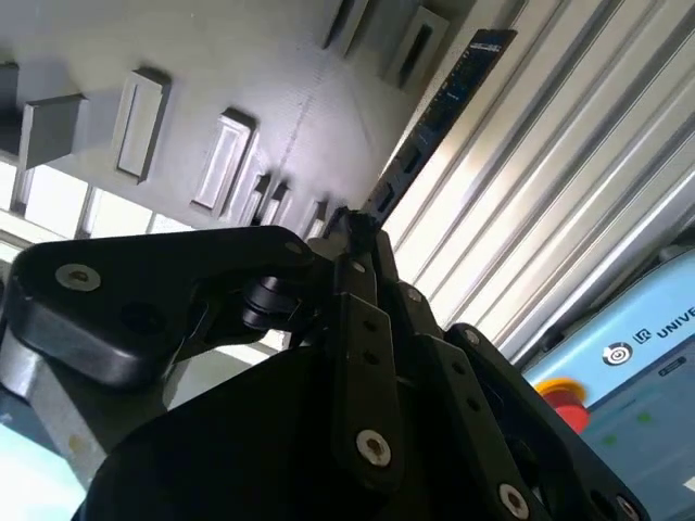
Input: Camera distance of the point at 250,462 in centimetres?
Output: Depth: 6.1 cm.
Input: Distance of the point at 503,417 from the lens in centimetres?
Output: 9.7 cm.
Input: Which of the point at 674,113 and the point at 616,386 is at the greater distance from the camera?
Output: The point at 616,386 lies farther out.
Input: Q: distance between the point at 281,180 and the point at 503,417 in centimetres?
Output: I get 18.2 cm.
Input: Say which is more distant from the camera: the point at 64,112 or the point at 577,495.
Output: The point at 64,112 is the more distant one.
